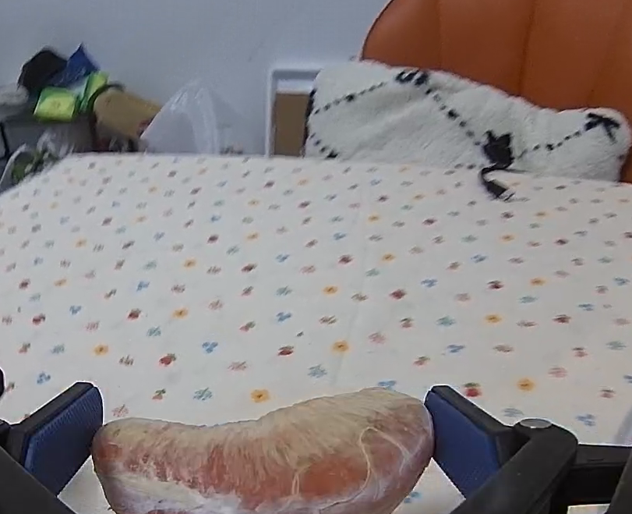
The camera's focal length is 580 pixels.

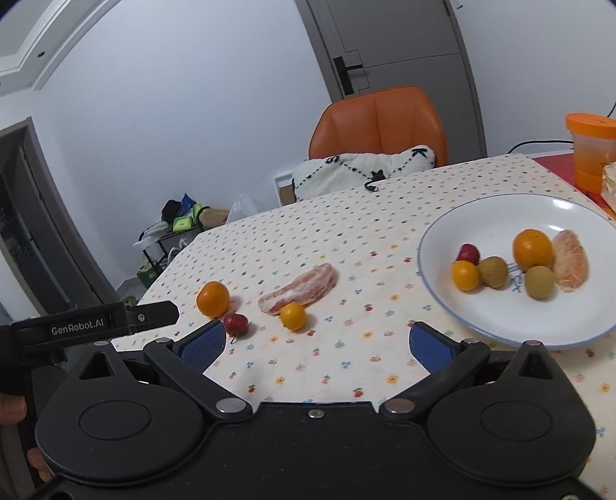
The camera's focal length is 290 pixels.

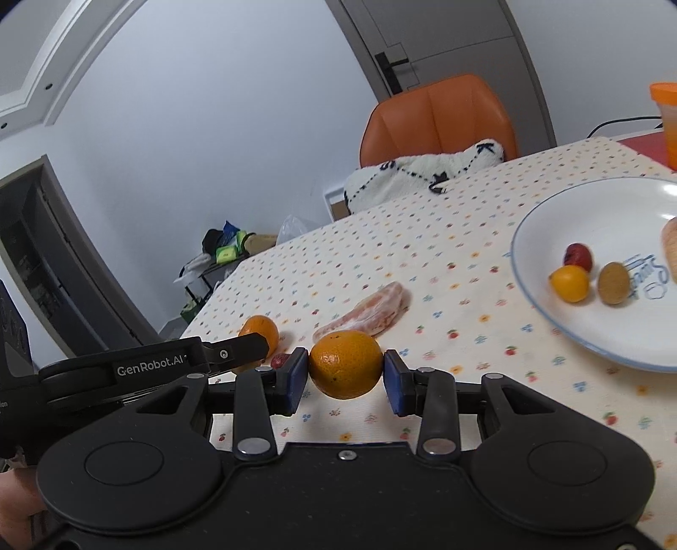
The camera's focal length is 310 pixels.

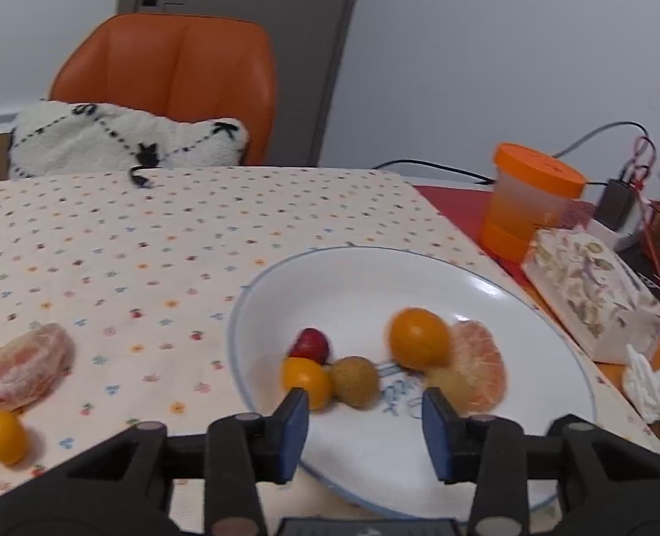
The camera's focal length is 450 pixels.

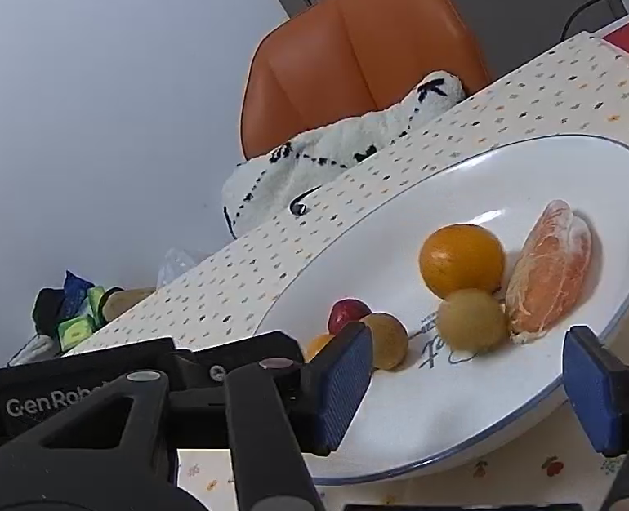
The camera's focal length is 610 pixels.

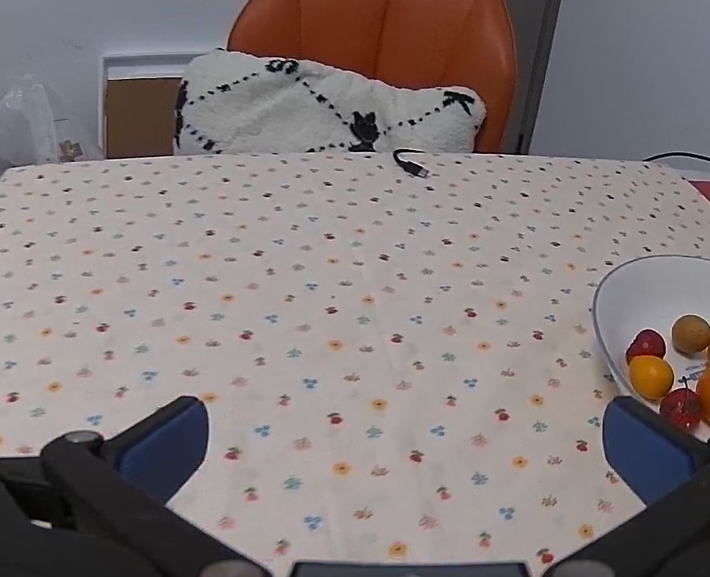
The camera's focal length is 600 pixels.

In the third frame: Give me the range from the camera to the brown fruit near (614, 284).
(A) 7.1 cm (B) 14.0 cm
(B) 14.0 cm
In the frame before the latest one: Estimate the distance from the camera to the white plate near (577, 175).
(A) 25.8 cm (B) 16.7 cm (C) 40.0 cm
(A) 25.8 cm
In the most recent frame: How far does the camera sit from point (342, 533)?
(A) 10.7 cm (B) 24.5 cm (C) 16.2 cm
(B) 24.5 cm
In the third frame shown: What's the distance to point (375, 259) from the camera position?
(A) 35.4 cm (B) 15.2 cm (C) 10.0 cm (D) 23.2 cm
(A) 35.4 cm
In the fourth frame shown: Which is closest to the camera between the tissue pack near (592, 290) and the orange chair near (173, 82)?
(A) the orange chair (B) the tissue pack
(B) the tissue pack
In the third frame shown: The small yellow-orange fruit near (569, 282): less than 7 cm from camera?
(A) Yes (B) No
(B) No
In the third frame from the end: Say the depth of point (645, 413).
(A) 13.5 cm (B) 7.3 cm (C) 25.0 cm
(C) 25.0 cm
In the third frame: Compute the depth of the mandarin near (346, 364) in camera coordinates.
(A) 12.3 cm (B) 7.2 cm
(A) 12.3 cm
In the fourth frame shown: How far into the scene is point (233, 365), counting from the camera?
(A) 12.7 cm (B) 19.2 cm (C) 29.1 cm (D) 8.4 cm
(B) 19.2 cm
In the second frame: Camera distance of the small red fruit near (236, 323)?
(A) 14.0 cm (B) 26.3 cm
(B) 26.3 cm
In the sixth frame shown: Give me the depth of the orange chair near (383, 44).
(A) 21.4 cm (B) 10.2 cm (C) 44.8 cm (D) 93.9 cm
(D) 93.9 cm
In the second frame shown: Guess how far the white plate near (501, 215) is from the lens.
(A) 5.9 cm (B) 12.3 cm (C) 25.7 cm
(C) 25.7 cm
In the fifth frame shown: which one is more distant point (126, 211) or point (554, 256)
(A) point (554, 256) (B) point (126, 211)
(B) point (126, 211)
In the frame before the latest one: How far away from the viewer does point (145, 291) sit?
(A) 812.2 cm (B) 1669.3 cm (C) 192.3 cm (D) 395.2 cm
(C) 192.3 cm
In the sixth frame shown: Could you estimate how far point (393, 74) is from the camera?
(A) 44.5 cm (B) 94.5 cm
(B) 94.5 cm
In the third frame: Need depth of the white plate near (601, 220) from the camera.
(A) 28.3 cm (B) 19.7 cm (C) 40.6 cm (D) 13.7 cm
(B) 19.7 cm
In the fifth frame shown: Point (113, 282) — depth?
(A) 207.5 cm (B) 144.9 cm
(A) 207.5 cm
